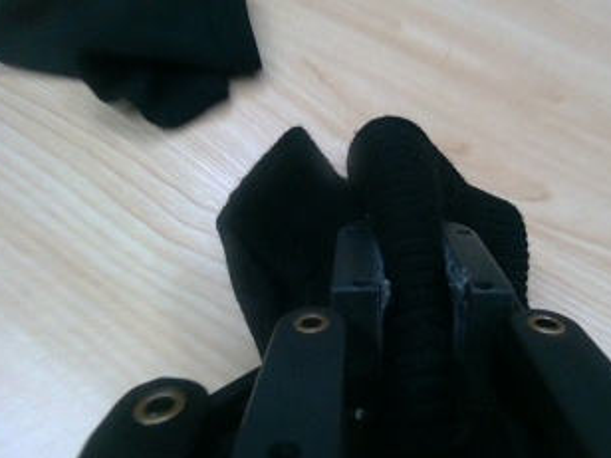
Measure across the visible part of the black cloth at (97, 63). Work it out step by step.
Physical size ~ 12.3 cm
Opposite edges: (8, 63), (260, 63)
Size in pixels = 260 - 8 = 252 px
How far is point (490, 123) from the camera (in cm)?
21.6
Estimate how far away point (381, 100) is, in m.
0.218
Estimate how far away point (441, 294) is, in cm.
8.9
